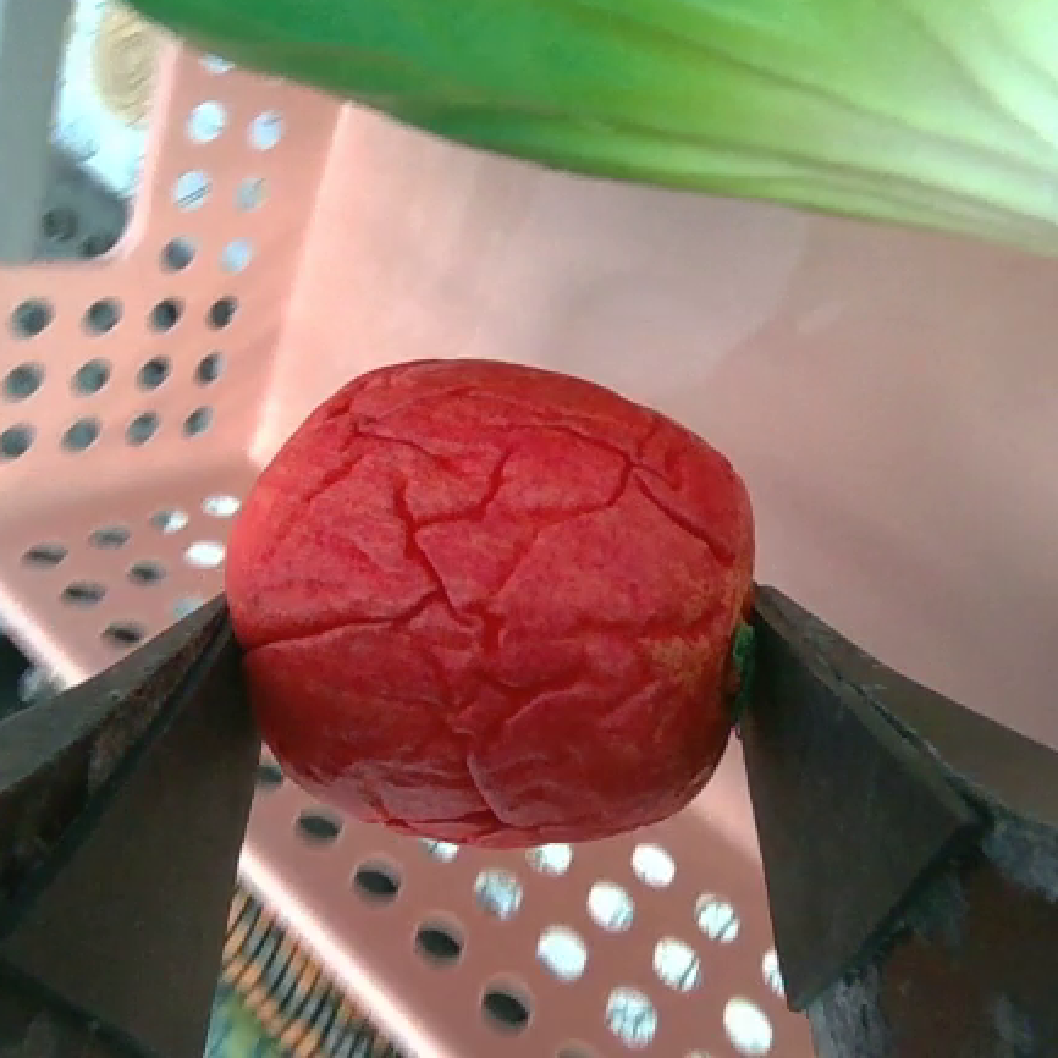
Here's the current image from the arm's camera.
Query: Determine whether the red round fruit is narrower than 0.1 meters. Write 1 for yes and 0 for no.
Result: 1
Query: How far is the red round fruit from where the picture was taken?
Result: 0.112 meters.
